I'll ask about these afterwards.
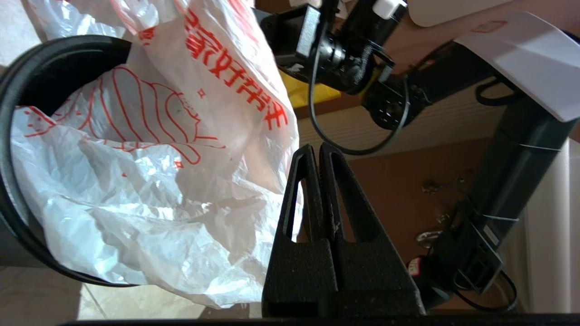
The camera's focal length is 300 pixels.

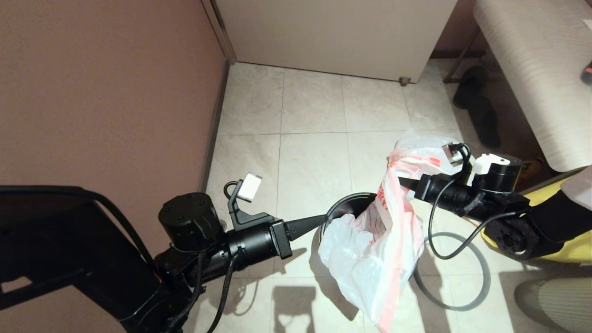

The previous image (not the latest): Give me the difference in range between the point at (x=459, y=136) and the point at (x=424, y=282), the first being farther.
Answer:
around 222 millimeters
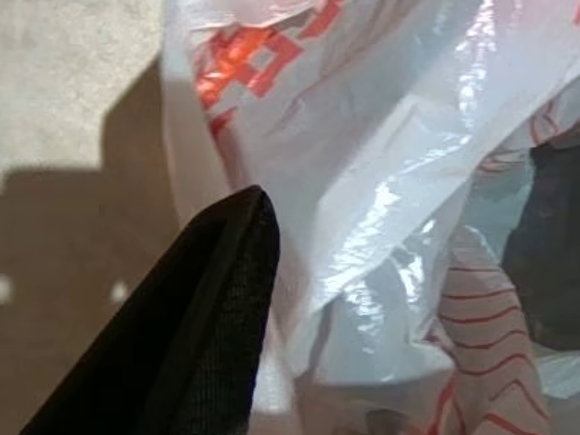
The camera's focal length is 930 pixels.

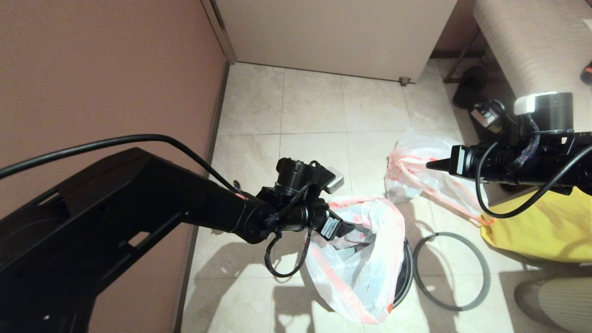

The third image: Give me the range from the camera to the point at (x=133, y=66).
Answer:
around 444 millimeters
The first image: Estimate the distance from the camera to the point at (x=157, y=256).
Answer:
around 230 millimeters
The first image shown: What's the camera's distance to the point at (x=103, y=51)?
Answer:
around 299 millimeters
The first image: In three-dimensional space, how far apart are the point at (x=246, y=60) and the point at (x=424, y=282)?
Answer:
around 412 millimeters
